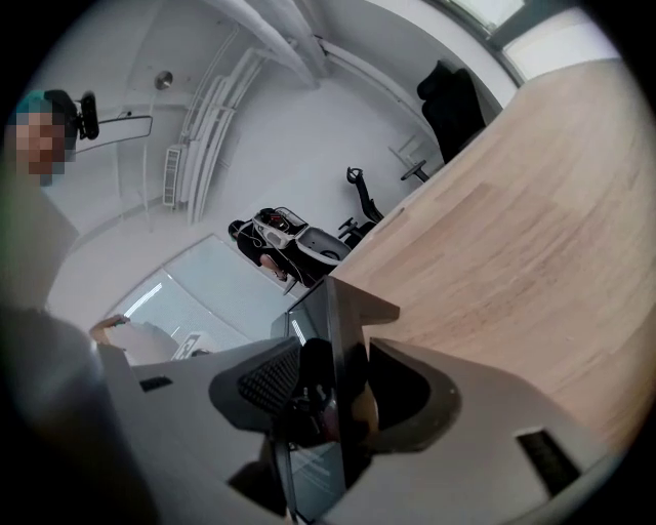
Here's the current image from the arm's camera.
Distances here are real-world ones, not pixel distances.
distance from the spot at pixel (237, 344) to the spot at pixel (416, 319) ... 2.24m.
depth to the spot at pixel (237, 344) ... 1.68m.
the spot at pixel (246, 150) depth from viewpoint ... 1.71m.
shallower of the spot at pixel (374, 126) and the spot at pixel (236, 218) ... The spot at pixel (374, 126).
